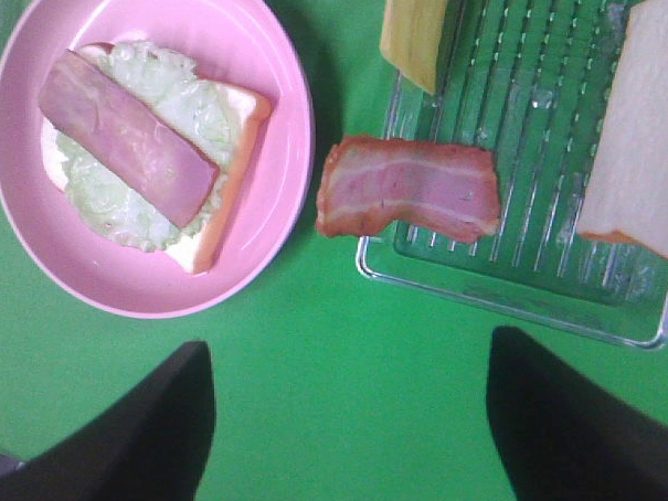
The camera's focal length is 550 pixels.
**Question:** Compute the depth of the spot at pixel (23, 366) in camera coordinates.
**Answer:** 38.9 cm from the camera.

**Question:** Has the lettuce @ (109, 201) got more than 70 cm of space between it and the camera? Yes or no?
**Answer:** no

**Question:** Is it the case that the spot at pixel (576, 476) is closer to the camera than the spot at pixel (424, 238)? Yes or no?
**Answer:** yes

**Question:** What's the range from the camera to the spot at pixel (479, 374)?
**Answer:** 29.5 cm.

